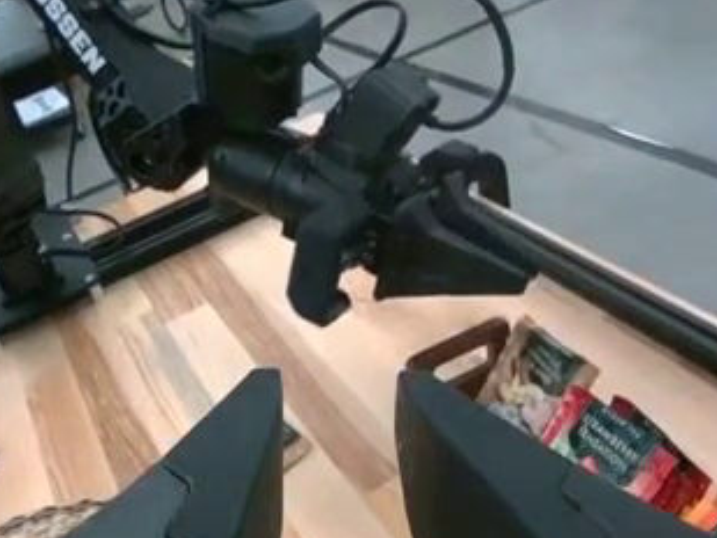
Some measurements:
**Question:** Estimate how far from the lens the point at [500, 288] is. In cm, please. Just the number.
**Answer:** 42.6

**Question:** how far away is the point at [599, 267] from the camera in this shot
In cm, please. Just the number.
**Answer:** 58.9

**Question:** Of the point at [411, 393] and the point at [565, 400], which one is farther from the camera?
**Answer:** point at [565, 400]

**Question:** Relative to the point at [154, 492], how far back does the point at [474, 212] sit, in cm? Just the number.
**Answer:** 40.0

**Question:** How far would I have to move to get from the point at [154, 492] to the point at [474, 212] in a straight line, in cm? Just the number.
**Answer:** 41.3

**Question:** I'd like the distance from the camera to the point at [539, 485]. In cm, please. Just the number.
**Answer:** 7.2

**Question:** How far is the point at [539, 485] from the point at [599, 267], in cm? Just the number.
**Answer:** 54.2

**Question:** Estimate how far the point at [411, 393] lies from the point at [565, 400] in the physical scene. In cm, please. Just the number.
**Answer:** 33.3

